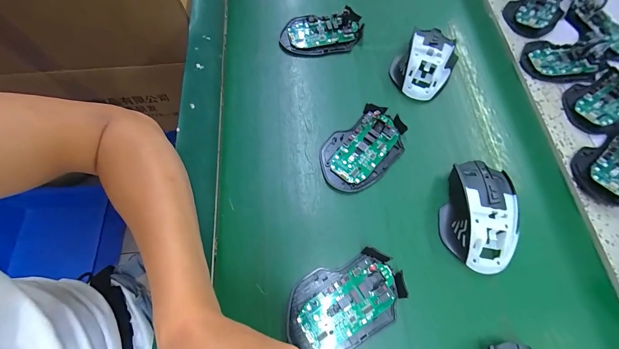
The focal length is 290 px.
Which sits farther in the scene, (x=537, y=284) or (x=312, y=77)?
(x=312, y=77)

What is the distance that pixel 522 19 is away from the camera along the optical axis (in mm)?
426

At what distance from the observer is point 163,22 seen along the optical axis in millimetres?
422

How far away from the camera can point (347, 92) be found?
36.5cm

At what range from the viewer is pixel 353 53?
403 mm

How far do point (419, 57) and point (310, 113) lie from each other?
156 mm

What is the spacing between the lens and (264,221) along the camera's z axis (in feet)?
1.022

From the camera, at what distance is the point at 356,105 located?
13.90 inches

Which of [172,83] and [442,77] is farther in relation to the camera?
[172,83]

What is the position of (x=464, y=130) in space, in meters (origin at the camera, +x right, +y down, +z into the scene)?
(0.194, -0.055, 0.361)

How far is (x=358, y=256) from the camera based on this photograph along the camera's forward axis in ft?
0.958

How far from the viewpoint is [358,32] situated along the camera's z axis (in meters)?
0.413

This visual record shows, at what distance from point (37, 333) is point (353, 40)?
48.7 cm

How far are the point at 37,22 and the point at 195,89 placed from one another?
0.285 m

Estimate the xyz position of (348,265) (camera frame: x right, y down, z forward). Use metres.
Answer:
(0.039, 0.090, 0.287)

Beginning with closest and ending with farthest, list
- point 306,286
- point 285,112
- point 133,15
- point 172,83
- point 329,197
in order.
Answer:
point 306,286, point 329,197, point 285,112, point 133,15, point 172,83

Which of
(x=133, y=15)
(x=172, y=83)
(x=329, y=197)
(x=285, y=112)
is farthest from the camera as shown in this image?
(x=172, y=83)

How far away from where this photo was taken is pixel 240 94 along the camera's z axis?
1.266 ft

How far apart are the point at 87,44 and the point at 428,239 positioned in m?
0.586

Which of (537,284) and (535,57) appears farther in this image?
(535,57)

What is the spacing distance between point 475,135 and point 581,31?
272mm

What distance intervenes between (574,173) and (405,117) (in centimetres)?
20.5

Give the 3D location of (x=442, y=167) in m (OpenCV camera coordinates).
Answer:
(0.156, -0.008, 0.338)
